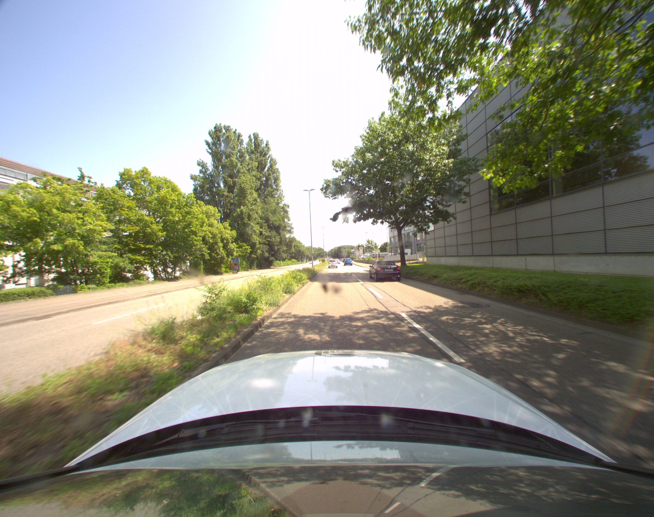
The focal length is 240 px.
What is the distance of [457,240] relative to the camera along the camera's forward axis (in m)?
25.7

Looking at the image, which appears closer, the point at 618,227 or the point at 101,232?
the point at 618,227

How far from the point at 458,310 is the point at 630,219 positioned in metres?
10.9

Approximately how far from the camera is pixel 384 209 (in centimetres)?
2236

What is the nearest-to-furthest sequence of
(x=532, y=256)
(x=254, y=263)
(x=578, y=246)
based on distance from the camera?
(x=578, y=246)
(x=532, y=256)
(x=254, y=263)

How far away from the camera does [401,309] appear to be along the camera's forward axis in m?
7.18

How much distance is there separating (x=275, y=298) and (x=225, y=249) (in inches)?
1140

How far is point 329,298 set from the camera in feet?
30.9

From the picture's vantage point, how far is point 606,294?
5.33 m

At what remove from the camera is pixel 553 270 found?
14.6 metres

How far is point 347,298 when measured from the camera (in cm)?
945

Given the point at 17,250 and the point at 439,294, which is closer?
the point at 439,294

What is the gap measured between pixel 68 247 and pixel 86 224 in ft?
11.5

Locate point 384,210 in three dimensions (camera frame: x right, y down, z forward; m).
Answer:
(4.53, -3.91, 20.78)

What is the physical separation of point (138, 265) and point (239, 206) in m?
23.8

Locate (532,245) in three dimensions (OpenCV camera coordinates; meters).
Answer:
(13.25, -0.77, 16.14)

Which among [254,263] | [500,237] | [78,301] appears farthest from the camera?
[254,263]

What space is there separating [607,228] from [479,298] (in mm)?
8867

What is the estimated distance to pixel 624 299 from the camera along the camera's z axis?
16.0 feet

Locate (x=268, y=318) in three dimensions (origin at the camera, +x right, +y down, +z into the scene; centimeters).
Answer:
(-159, 153, 615)

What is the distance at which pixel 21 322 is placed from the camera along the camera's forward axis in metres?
8.30

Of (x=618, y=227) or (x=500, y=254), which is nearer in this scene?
(x=618, y=227)

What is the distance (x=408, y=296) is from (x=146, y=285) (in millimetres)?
21517
